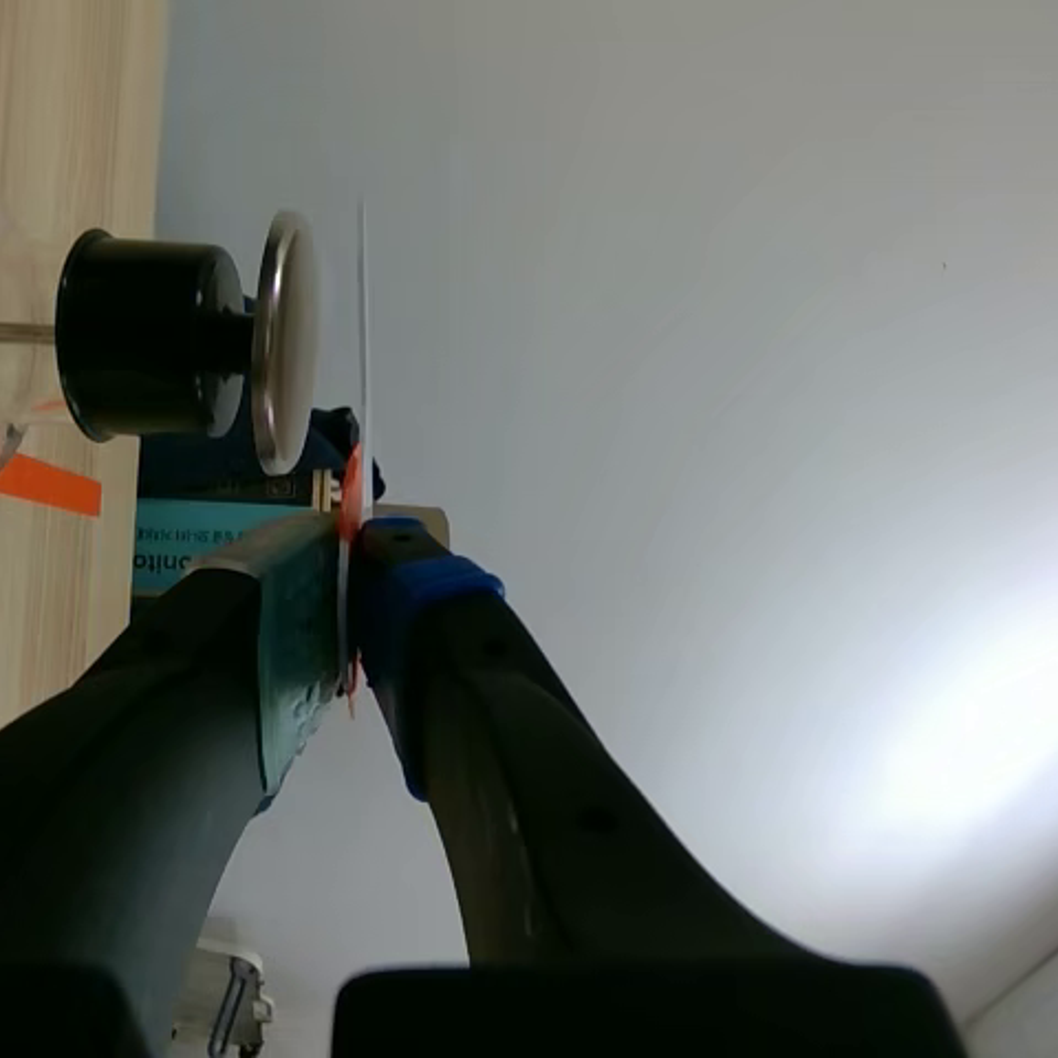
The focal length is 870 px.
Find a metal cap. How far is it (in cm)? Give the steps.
Pixel: (283, 331)
Opposite edges: (278, 475), (292, 213)
Span in pixels = sqrt((292 - 278)^2 + (475 - 213)^2) = 262 px
Physical span: about 4.6 cm
Depth = focal length * physical span / span in pixels = 870 * 4.6 / 262 = 15.3 cm
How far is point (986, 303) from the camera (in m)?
0.991
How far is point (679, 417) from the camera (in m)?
1.094
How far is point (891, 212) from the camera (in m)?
0.940
